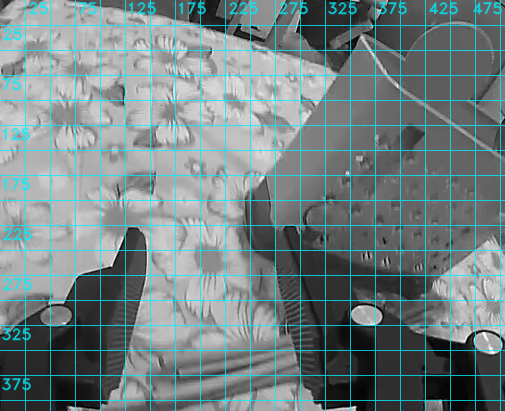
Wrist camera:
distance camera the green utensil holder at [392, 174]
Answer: Roughly 9 inches
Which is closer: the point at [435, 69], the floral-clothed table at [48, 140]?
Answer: The point at [435, 69]
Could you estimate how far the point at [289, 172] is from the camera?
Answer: Roughly 10 inches
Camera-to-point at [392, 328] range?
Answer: Roughly 3 inches
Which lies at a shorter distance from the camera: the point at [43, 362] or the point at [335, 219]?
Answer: The point at [43, 362]
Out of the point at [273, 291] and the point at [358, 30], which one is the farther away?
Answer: The point at [358, 30]
